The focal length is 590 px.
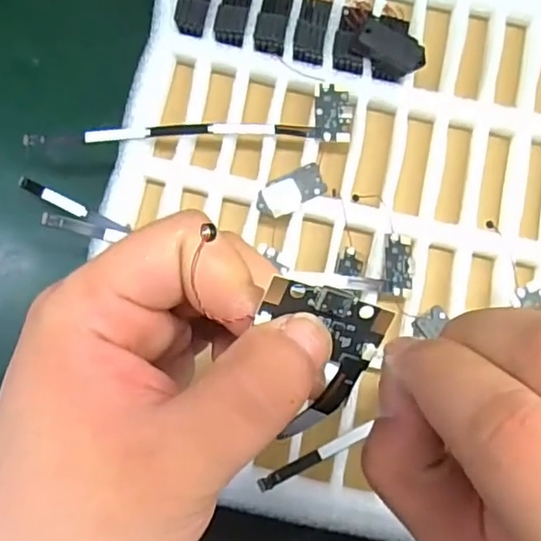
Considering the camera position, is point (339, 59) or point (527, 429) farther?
point (339, 59)

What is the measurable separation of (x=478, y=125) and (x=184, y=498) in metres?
0.305

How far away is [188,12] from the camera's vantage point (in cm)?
36.0

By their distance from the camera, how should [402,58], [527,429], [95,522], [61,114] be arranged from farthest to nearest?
[61,114] > [402,58] > [95,522] > [527,429]

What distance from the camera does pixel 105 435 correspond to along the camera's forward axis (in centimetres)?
14.7

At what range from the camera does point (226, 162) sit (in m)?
0.349

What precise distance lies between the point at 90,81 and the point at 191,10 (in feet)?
0.338

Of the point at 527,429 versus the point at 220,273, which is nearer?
the point at 527,429

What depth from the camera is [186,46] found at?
0.357 m

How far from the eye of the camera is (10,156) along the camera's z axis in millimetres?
405

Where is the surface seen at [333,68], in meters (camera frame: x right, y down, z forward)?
(0.038, -0.123, 0.357)

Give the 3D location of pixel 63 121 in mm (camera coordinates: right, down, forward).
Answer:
(-145, -105, 416)

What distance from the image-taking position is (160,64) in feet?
1.163

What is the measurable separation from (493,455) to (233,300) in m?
0.073

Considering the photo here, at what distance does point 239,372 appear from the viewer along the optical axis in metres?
0.142

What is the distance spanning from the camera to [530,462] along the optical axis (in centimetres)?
11.8

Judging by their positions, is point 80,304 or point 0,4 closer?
point 80,304

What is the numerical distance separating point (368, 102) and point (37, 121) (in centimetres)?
22.9

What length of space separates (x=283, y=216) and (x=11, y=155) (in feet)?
0.661

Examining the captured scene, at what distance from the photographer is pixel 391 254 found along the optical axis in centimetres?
33.6

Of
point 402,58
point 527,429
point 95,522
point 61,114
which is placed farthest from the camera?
point 61,114

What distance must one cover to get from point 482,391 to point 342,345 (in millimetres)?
44

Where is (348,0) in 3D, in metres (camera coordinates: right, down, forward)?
(0.051, -0.177, 0.385)
